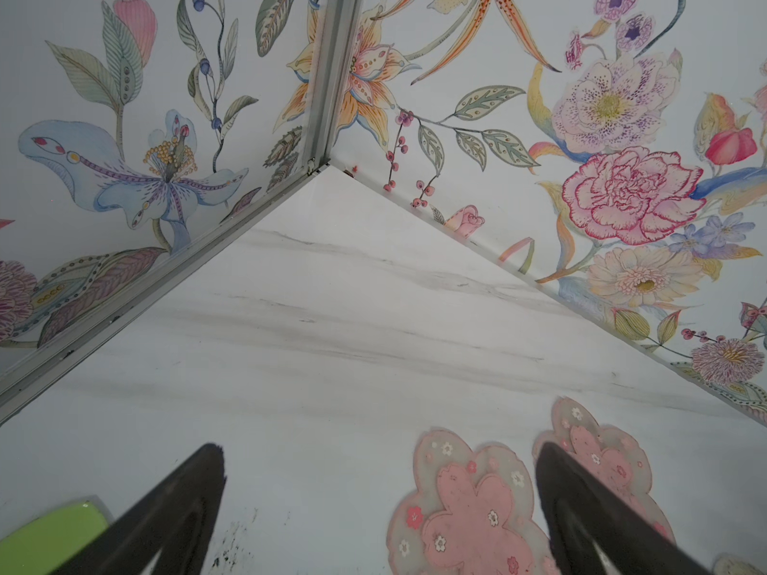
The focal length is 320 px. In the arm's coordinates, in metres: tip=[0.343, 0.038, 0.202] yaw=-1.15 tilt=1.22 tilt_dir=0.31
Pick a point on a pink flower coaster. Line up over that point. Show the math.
Pink flower coaster: at (603, 448)
Going straight down, the gripper lands at: (293, 542)
Gap right in the image ≈ 0.330 m
Gap up in the image ≈ 0.087 m
Image right, in the arm's axes = (cos(yaw), sin(yaw)) = (cos(-1.15), sin(-1.15)) = (0.408, -0.913)
Image up, in the arm's axes = (-sin(yaw), cos(yaw)) = (0.913, 0.408)
Move = gap right × image right + gap up × image up = 0.330 × (0.408, -0.913) + 0.087 × (0.913, 0.408) = (0.214, -0.266) m
Target = tip + move = (0.343, 0.038) + (0.214, -0.266) = (0.557, -0.228) m
Distance to move = √(0.214² + (-0.266)²) = 0.341 m
Lined up before the move (within 0.02 m)? 0.341 ≥ 0.02, so no
